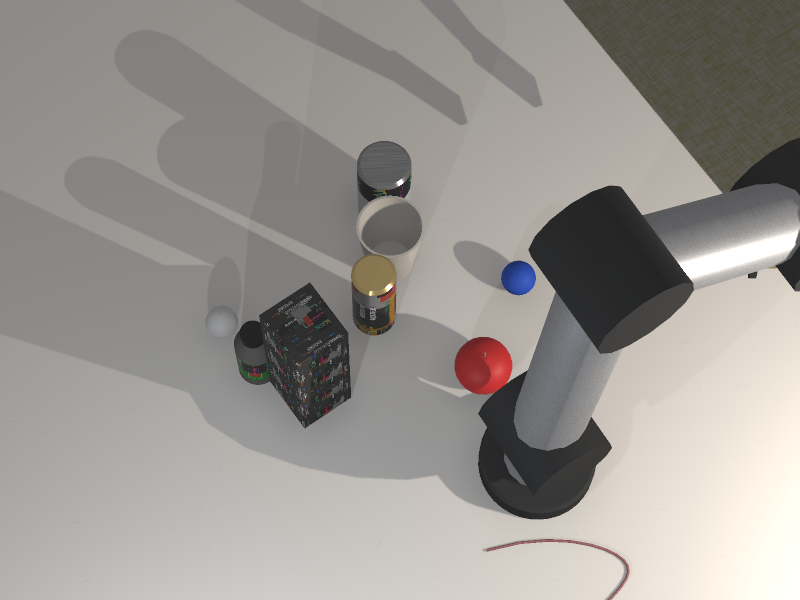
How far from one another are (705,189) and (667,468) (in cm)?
37.7

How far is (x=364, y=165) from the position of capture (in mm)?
2133

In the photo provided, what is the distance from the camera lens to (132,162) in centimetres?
226.8

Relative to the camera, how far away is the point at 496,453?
2.09m

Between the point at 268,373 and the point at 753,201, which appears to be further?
the point at 268,373

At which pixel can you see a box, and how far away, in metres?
[307, 354], 1.939 metres

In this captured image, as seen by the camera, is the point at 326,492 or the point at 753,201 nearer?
the point at 753,201

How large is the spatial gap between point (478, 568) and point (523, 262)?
1.248ft

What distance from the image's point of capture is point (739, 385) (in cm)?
215.9

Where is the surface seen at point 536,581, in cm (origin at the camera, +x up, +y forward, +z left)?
(-32.7, 206.3, -15.9)

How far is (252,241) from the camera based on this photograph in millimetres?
2227

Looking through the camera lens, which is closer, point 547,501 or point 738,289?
point 547,501

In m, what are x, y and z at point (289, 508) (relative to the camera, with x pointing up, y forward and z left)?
(-0.246, 2.094, 0.130)

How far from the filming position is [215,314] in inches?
84.49

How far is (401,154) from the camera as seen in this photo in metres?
2.14

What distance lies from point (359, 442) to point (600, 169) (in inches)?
18.79

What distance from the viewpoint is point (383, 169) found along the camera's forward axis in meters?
2.13

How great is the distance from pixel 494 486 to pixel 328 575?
21.9cm
